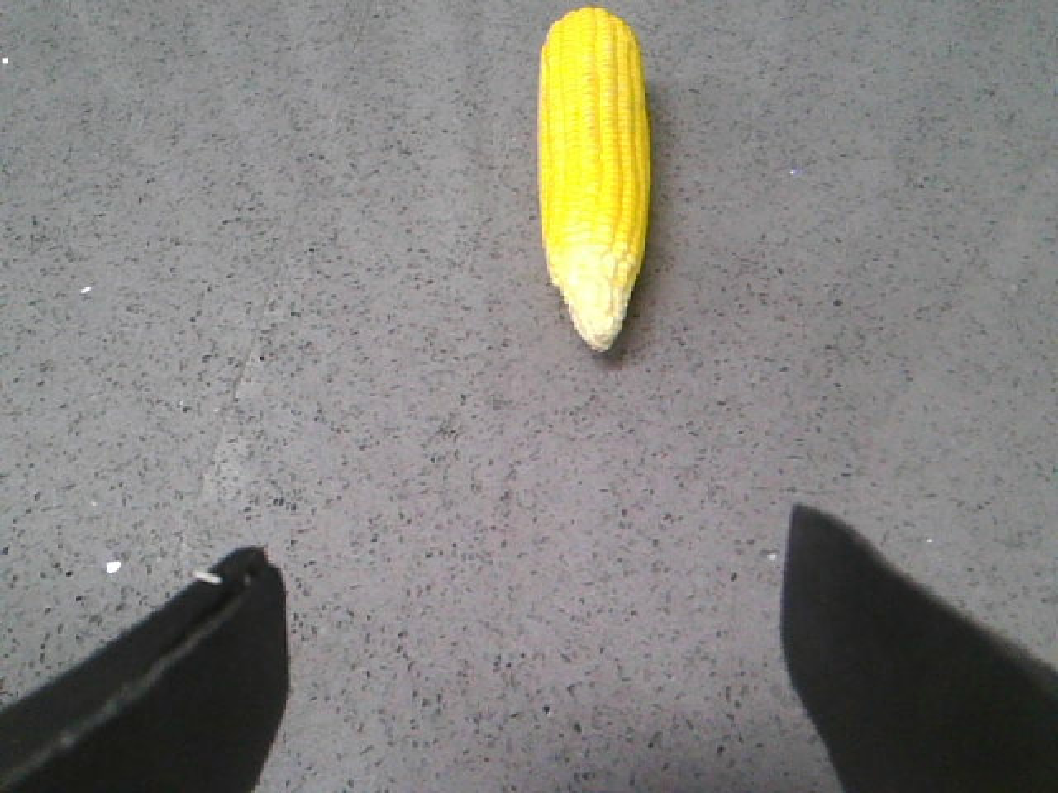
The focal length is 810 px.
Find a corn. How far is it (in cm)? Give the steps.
Position in the image: (592, 131)
Edge pixels: (539, 179), (648, 179)
Size in the image = 648 − 539 = 109 px
Actual size ≈ 4.5 cm
Depth = focal length × actual size ÷ size in the image = 810 × 4.5 ÷ 109 = 33.4 cm
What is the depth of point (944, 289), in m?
0.34
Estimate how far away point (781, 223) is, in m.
0.36
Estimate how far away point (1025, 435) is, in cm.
29.6
